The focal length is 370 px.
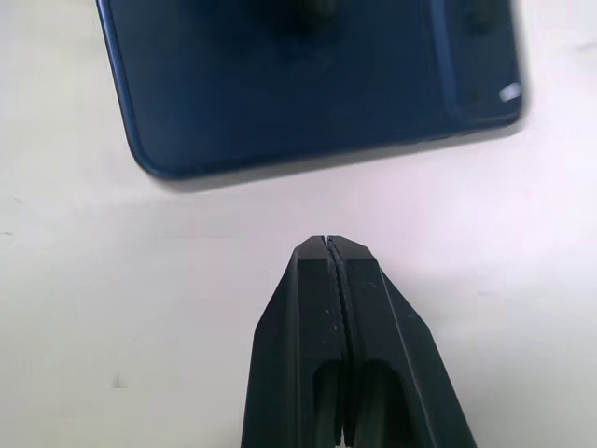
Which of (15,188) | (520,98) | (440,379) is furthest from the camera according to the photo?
(520,98)

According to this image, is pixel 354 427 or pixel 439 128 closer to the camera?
pixel 354 427

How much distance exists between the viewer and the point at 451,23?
0.481ft

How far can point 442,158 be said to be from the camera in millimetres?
142

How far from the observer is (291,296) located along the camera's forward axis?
0.069m

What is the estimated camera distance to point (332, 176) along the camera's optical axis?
0.131m

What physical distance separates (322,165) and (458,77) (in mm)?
69

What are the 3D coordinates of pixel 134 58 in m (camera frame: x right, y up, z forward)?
(-0.052, 0.054, 0.119)

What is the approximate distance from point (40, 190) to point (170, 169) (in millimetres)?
40

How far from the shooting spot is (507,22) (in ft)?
0.508

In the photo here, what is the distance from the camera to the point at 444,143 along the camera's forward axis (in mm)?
144

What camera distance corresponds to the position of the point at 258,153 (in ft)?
0.420

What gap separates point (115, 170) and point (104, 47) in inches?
1.81

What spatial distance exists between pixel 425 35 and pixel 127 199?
0.127 meters

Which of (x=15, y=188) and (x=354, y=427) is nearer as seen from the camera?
(x=354, y=427)

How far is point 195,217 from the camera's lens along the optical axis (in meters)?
0.117

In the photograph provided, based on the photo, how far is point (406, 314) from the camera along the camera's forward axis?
6.7 cm

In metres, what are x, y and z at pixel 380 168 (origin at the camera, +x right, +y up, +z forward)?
(0.032, 0.020, 0.136)

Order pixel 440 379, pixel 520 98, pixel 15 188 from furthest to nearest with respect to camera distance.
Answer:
1. pixel 520 98
2. pixel 15 188
3. pixel 440 379

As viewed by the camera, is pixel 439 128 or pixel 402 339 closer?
pixel 402 339

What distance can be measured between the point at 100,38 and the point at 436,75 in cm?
12.6

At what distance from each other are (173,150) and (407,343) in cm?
9.5

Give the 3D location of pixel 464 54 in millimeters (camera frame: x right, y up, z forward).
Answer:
(69, 69, 148)
